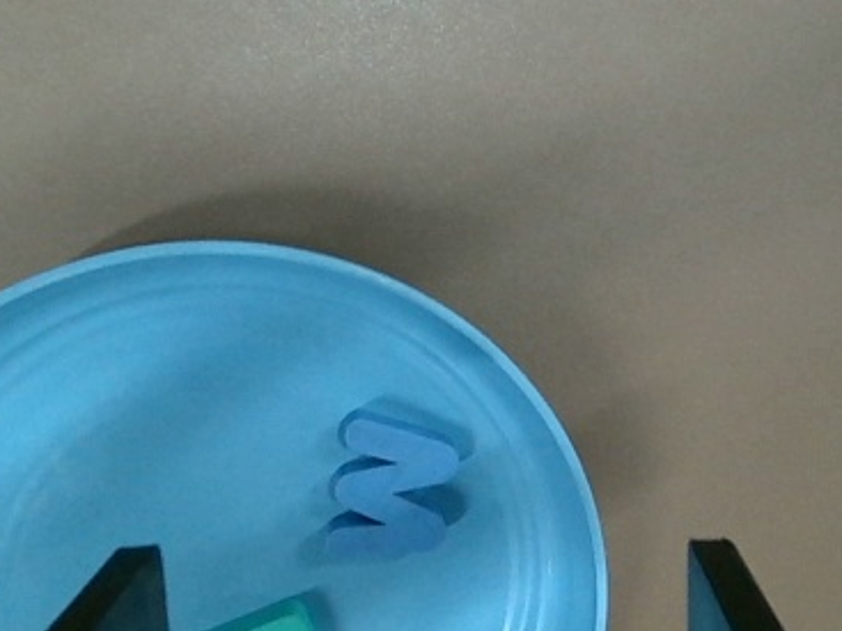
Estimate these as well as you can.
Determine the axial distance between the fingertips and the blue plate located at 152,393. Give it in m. 0.065
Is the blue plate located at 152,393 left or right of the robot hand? left
